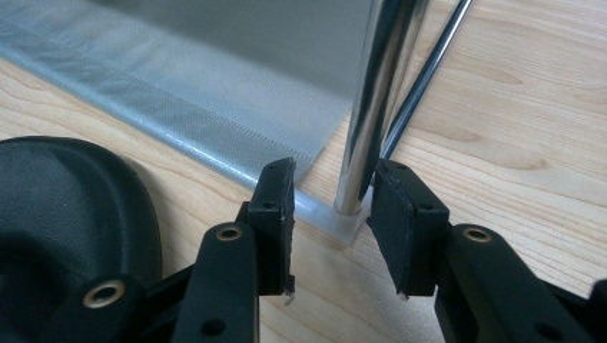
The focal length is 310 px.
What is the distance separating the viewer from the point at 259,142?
163 mm

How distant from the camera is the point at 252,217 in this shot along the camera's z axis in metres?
0.074

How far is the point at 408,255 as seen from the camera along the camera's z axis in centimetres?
7.5

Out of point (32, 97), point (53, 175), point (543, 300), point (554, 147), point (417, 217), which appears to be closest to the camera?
point (543, 300)

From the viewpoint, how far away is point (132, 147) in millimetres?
166

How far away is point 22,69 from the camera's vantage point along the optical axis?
0.658 ft

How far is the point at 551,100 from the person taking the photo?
18.4cm

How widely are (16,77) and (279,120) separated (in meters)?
0.175

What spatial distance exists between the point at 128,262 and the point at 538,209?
0.577 ft

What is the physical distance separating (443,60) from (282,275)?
0.188 m

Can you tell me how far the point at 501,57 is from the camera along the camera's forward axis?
207 millimetres

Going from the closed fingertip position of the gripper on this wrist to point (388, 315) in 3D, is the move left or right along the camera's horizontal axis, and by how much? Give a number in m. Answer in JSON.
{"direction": "right", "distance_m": 0.024}

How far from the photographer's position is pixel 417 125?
173 mm

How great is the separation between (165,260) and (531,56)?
0.833 ft

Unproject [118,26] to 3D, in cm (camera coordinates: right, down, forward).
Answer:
(-13.3, -10.5, 22.3)

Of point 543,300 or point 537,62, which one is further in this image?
point 537,62

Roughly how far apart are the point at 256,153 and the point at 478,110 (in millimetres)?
129

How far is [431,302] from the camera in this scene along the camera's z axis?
122 mm

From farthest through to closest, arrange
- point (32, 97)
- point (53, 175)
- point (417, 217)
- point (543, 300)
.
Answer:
point (32, 97), point (53, 175), point (417, 217), point (543, 300)

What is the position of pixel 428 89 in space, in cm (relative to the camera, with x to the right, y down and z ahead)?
(7.7, -5.0, 18.9)

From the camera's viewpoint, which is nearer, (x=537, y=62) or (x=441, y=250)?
(x=441, y=250)

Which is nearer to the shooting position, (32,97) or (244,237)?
(244,237)

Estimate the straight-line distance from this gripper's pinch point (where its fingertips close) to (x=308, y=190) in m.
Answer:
0.037

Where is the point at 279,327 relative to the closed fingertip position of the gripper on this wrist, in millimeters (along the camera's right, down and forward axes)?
(-18, 53, 5)

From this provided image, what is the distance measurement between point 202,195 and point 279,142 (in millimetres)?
47

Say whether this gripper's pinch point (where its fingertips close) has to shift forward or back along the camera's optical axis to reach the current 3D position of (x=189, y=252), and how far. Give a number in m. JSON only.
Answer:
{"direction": "forward", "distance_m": 0.022}

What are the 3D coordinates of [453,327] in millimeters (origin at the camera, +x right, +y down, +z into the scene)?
(31, 32, 64)
